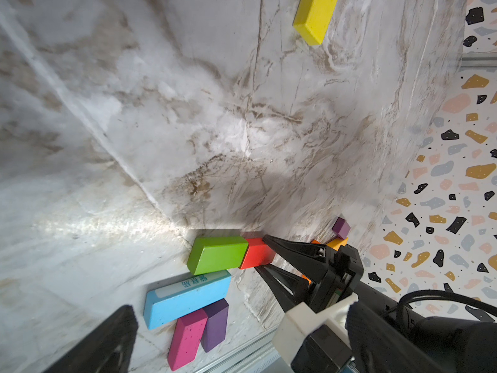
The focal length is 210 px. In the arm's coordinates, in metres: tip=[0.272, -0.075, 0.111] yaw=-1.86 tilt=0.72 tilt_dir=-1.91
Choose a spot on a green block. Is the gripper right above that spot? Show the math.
Green block: pixel (217, 254)
Going straight down, the gripper lands at: (155, 213)
Error right in the picture ≈ 0.042 m
Error up in the picture ≈ -0.054 m
Picture right, in the arm's axes = (cos(yaw), sin(yaw)) = (cos(-1.86), sin(-1.86)) = (-0.285, -0.958)
Picture up, in the arm's axes = (-sin(yaw), cos(yaw)) = (0.958, -0.285)
Move = error right × picture right + error up × picture up = 0.042 × (-0.285, -0.958) + (-0.054) × (0.958, -0.285) = (-0.064, -0.025) m
Goal = tip + move = (0.272, -0.075) + (-0.064, -0.025) = (0.208, -0.100) m
Distance to move = √((-0.064)² + (-0.025)²) = 0.069 m
Lined up (within 0.02 m)? 0.069 ≥ 0.02, so no
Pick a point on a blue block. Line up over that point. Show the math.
Blue block: pixel (172, 301)
Going straight down, the gripper lands at: (155, 213)
Error right in the picture ≈ -0.005 m, after correcting for the viewing angle (in raw pixels, the point is right of the landing spot)
Error up in the picture ≈ -0.078 m
Picture right, in the arm's axes = (cos(yaw), sin(yaw)) = (cos(-1.86), sin(-1.86)) = (-0.285, -0.958)
Picture up, in the arm's axes = (-sin(yaw), cos(yaw)) = (0.958, -0.285)
Move = error right × picture right + error up × picture up = -0.005 × (-0.285, -0.958) + (-0.078) × (0.958, -0.285) = (-0.073, 0.027) m
Goal = tip + move = (0.272, -0.075) + (-0.073, 0.027) = (0.199, -0.048) m
Distance to move = √((-0.073)² + 0.027²) = 0.078 m
Lined up before moving (within 0.02 m)? 0.078 ≥ 0.02, so no
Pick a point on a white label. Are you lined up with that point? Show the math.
White label: pixel (199, 280)
Going straight down, the gripper lands at: (155, 213)
Error right in the picture ≈ 0.027 m
Error up in the picture ≈ -0.083 m
Picture right, in the arm's axes = (cos(yaw), sin(yaw)) = (cos(-1.86), sin(-1.86)) = (-0.285, -0.958)
Picture up, in the arm's axes = (-sin(yaw), cos(yaw)) = (0.958, -0.285)
Move = error right × picture right + error up × picture up = 0.027 × (-0.285, -0.958) + (-0.083) × (0.958, -0.285) = (-0.087, -0.002) m
Goal = tip + move = (0.272, -0.075) + (-0.087, -0.002) = (0.185, -0.077) m
Distance to move = √((-0.087)² + (-0.002)²) = 0.087 m
Lined up (within 0.02 m)? 0.087 ≥ 0.02, so no
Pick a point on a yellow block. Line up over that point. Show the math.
Yellow block: pixel (307, 25)
Going straight down, the gripper lands at: (155, 213)
Error right in the picture ≈ 0.139 m
Error up in the picture ≈ 0.118 m
Picture right, in the arm's axes = (cos(yaw), sin(yaw)) = (cos(-1.86), sin(-1.86)) = (-0.285, -0.958)
Picture up, in the arm's axes = (-sin(yaw), cos(yaw)) = (0.958, -0.285)
Move = error right × picture right + error up × picture up = 0.139 × (-0.285, -0.958) + 0.118 × (0.958, -0.285) = (0.073, -0.167) m
Goal = tip + move = (0.272, -0.075) + (0.073, -0.167) = (0.345, -0.242) m
Distance to move = √(0.073² + (-0.167)²) = 0.182 m
Lined up before moving (within 0.02 m)? 0.182 ≥ 0.02, so no
